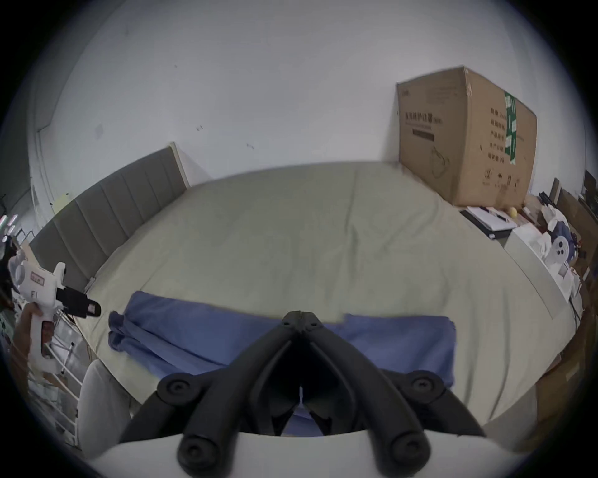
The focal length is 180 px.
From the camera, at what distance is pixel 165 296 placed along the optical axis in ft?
1.074

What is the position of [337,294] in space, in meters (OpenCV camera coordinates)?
(0.066, 0.096, 0.294)

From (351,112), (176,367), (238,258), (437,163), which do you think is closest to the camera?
(176,367)

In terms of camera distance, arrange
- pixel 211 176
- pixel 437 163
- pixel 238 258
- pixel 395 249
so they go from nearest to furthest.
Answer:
pixel 395 249 → pixel 238 258 → pixel 437 163 → pixel 211 176

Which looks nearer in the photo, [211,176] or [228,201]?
[228,201]

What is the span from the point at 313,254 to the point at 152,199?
1065 millimetres

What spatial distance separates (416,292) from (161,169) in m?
1.398

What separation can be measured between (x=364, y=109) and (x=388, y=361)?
112.9cm

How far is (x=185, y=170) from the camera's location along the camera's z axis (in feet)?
3.684

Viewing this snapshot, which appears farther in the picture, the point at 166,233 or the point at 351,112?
the point at 351,112

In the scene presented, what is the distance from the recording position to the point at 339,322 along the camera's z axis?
0.818 ft

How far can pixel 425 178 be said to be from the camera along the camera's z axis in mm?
655

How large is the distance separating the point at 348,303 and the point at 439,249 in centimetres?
26.4

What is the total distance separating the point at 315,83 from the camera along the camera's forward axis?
2.416ft

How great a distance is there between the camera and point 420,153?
2.152ft

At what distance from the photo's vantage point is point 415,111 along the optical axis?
1.920 feet

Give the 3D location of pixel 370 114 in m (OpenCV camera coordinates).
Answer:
(0.416, -0.726, 0.810)

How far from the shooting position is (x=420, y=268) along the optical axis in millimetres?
302

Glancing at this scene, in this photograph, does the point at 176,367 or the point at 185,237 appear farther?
the point at 185,237

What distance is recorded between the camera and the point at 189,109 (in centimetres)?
83.3

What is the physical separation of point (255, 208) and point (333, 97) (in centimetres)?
78.6

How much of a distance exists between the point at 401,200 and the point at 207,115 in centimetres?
121.1

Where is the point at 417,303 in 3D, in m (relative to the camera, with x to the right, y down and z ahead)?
(0.201, 0.110, 0.246)
